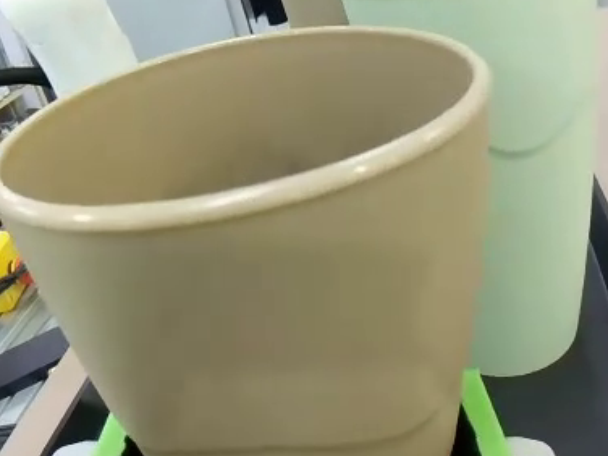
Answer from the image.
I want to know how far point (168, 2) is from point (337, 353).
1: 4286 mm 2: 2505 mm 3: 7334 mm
1
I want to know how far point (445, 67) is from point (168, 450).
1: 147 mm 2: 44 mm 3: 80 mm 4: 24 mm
3
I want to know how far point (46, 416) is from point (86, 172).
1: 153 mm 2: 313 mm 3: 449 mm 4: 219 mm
4
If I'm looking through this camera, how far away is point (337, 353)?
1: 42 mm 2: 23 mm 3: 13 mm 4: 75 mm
4
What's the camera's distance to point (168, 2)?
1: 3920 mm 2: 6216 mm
1
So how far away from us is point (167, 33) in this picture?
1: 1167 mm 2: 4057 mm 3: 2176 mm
2
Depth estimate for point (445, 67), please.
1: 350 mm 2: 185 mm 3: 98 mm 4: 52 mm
3
